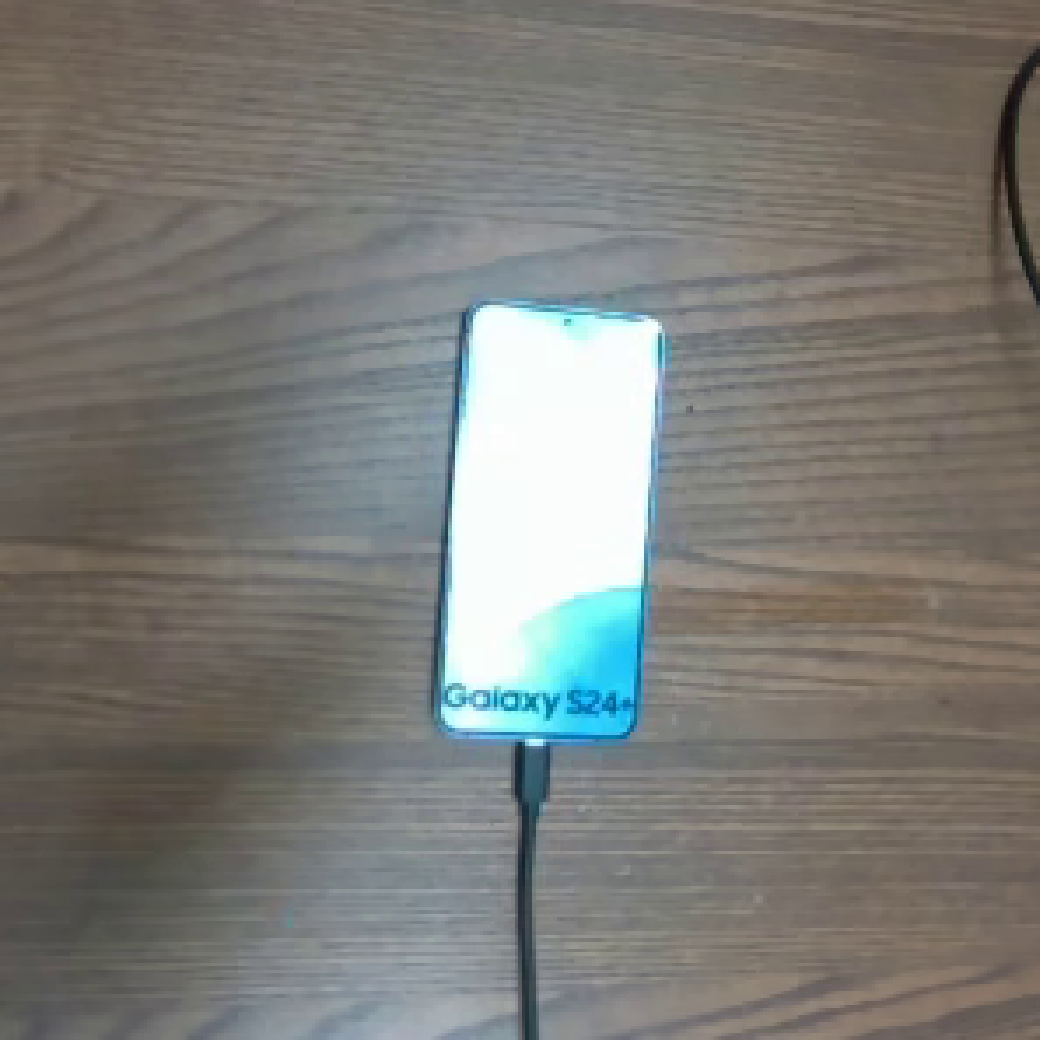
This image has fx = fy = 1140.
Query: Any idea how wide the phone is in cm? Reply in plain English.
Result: The width of the phone is 7.4 centimeters.
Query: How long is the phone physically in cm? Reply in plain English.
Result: The span of the phone along its longest direction is 15.6 centimeters.
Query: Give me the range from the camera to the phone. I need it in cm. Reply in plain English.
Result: From where the picture was taken, the phone is about 41.9 centimeters away.
